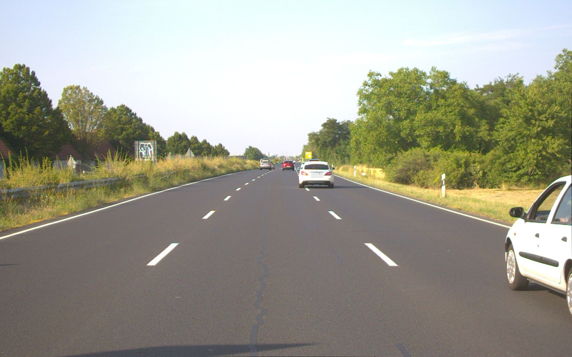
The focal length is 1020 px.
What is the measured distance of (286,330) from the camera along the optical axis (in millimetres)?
9200

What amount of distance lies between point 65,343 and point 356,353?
251 centimetres

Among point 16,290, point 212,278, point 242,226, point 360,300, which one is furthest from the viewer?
point 242,226

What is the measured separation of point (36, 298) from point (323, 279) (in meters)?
3.69

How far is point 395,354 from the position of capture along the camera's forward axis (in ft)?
26.8

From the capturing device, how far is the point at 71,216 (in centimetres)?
2741

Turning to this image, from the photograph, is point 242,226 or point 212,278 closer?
point 212,278

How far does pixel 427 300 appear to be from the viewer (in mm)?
11256

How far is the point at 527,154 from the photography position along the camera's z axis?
65.1 metres

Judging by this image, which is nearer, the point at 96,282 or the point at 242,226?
the point at 96,282

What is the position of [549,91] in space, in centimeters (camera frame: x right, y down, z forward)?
(1727, -542, 6653)

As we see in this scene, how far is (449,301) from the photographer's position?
11.4 metres

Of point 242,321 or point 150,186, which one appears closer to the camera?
point 242,321

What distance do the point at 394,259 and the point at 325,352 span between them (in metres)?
7.84

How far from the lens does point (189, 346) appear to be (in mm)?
8475

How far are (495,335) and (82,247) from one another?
34.5ft

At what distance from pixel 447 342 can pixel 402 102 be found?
70337 mm

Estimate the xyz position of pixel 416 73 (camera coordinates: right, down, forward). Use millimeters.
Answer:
(10388, -7894, 79860)

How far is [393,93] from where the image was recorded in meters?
79.6

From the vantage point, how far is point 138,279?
13.1 meters

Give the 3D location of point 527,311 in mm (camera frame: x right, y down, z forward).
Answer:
(2507, 1398, 10514)

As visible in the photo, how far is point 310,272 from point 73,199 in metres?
18.3

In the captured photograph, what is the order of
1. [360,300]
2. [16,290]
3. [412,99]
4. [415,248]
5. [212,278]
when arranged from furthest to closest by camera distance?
[412,99], [415,248], [212,278], [16,290], [360,300]
